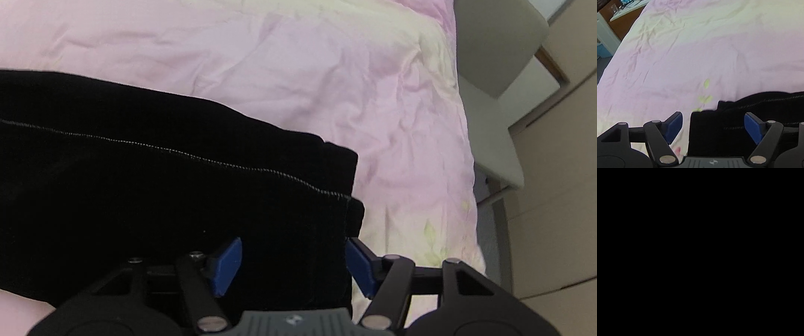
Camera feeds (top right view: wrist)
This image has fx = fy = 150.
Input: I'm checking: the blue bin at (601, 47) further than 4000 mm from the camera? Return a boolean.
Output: false
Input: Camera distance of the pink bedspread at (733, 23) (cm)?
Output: about 42.8 cm
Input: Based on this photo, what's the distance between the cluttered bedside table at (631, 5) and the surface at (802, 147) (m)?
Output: about 1.569 m
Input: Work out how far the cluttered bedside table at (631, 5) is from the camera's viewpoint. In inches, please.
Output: about 47.9 in
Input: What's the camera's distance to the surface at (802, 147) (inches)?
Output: about 2.3 in
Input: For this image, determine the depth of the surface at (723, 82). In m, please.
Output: about 0.327 m
